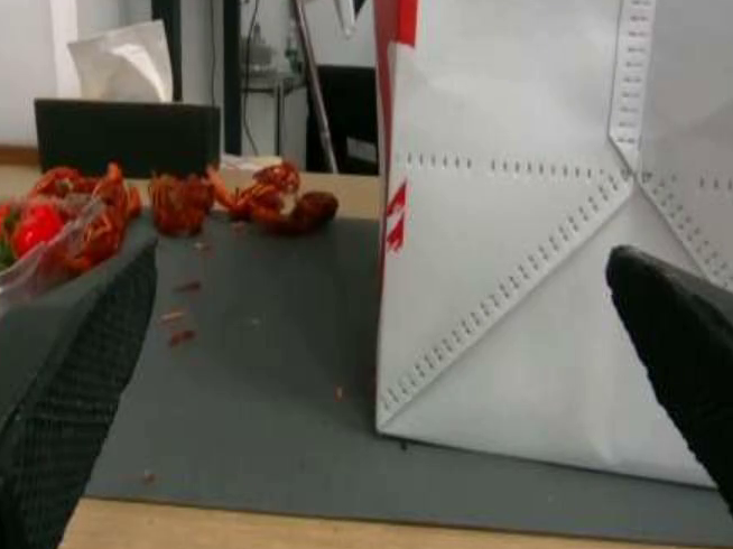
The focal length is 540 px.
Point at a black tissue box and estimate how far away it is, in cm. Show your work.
Position in the image: (151, 138)
Endpoints: (37, 135), (218, 143)
Apparent size = sqrt((218 - 37)^2 + (143 - 135)^2) = 181 px
Actual size ≈ 24.5 cm
Depth = focal length * actual size / apparent size = 540 * 24.5 / 181 = 73.1 cm
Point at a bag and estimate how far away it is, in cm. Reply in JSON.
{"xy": [592, 93], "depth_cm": 21.5}
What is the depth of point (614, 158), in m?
0.217
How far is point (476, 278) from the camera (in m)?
0.232
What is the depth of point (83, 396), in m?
0.089
